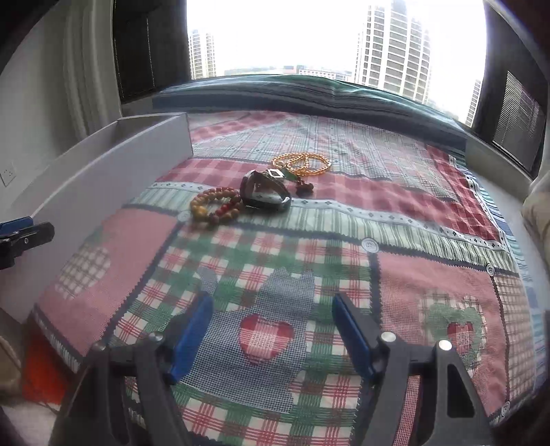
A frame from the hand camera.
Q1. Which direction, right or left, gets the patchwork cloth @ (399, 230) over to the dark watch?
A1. left

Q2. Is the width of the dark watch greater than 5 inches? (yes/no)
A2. no

